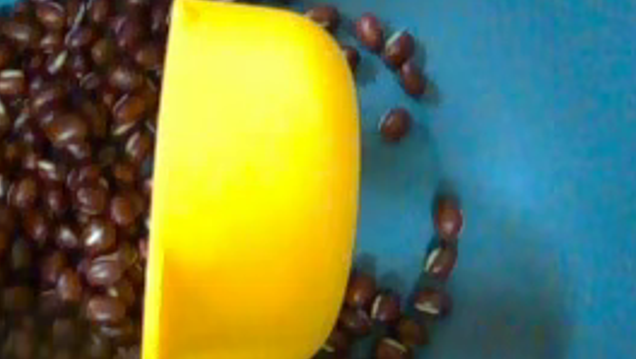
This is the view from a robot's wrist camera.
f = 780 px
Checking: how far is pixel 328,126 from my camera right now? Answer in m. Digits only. 0.111
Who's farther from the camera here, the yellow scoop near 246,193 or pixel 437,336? pixel 437,336
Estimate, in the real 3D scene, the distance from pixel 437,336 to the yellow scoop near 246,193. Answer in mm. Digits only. 78
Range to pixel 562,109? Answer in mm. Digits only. 164
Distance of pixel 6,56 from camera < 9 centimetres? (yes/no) no
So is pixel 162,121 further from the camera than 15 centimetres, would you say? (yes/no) no
